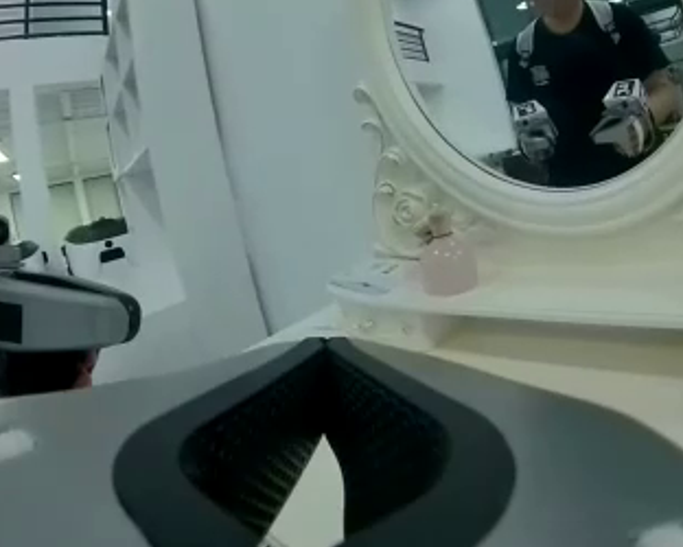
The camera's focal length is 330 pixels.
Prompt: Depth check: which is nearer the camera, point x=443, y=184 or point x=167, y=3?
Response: Point x=443, y=184

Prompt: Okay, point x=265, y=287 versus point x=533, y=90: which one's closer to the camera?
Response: Point x=533, y=90

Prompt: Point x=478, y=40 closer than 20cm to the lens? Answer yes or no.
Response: No

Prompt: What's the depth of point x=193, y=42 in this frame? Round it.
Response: 89cm

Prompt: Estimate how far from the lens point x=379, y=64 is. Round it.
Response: 45cm

